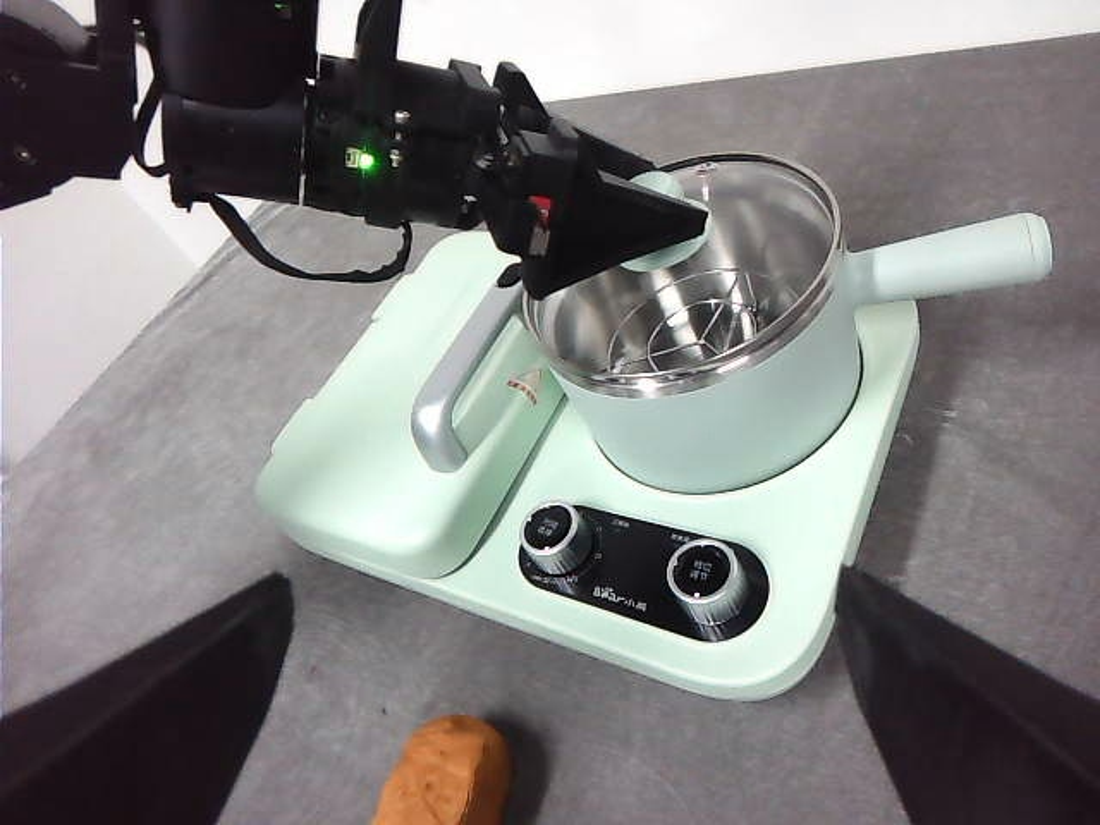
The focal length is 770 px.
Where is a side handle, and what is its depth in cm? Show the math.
Location: (440, 447)
Endpoints: (429, 464), (485, 296)
Span in the image = sqrt((485 - 429)^2 + (464 - 296)^2) = 177 px
True span: about 10.3 cm
Distance from the camera = focal length * true span / span in the image = 770 * 10.3 / 177 = 44.8 cm
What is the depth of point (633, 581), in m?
0.377
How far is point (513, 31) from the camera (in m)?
0.834
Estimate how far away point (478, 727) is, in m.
0.386
